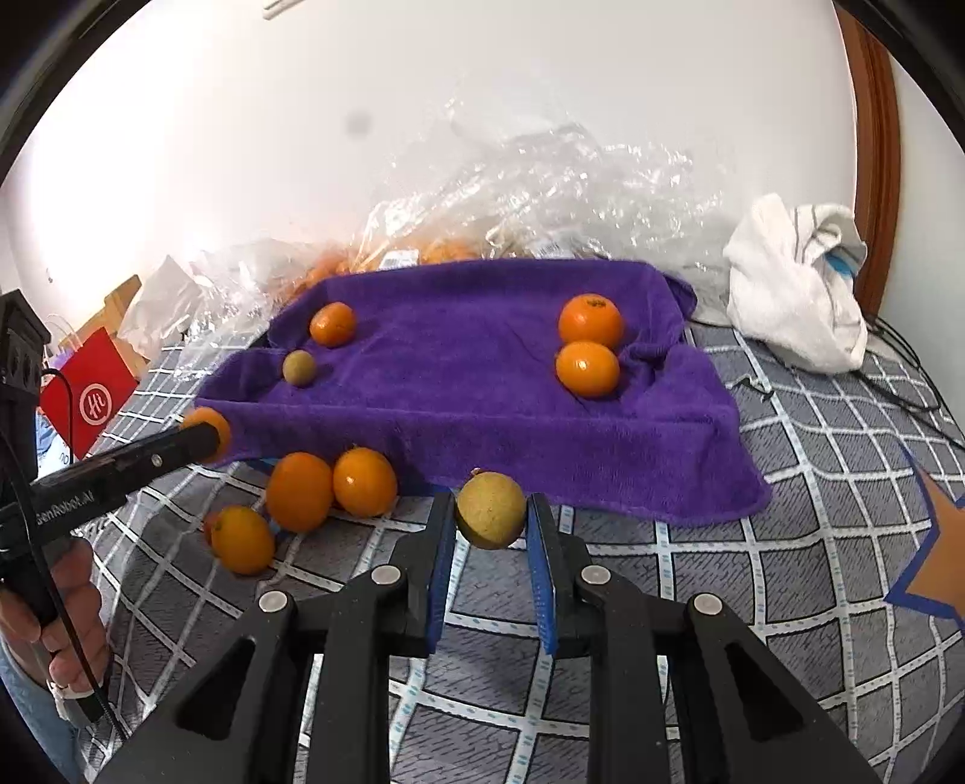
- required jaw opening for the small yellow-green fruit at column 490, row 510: 21 mm
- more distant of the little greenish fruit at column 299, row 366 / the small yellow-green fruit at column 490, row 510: the little greenish fruit
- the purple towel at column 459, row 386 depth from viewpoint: 234 mm
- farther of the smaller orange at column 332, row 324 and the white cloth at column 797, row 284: the smaller orange
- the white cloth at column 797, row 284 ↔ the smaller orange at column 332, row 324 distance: 361 mm
